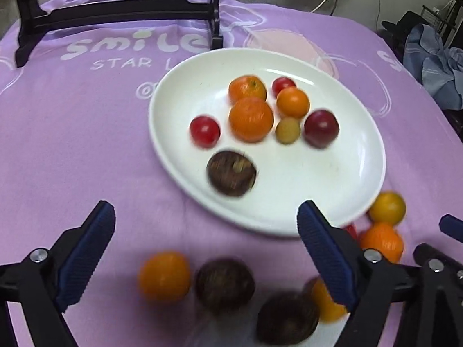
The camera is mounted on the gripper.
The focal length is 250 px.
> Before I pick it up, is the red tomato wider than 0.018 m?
Yes.
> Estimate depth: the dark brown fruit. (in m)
0.200 m.
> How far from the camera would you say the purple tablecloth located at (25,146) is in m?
0.227 m.
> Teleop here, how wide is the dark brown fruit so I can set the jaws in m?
0.041 m.
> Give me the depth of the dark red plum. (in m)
0.231 m.
